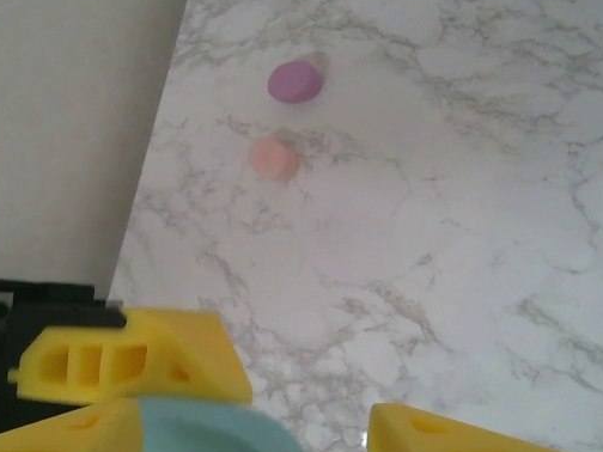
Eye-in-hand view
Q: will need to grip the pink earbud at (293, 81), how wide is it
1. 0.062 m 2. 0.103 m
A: 1.
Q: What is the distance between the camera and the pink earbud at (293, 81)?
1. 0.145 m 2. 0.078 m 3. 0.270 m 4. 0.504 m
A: 4.
